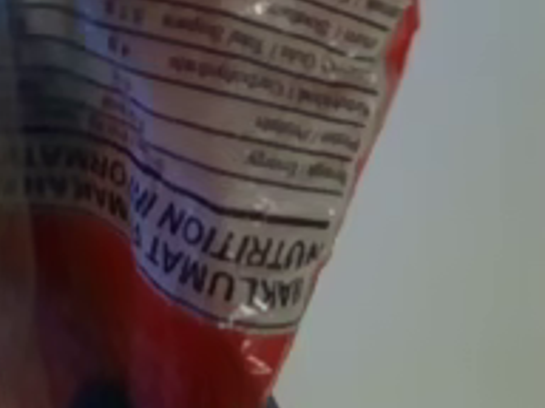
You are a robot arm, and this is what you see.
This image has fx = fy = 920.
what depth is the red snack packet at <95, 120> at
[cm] 8.1 cm.
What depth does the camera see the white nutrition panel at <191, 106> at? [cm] 7.4 cm.
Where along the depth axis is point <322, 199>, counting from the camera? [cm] 7.8 cm.
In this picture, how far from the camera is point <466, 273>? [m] 0.246 m.
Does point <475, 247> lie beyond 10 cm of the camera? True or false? True.
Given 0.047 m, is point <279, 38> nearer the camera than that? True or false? False.
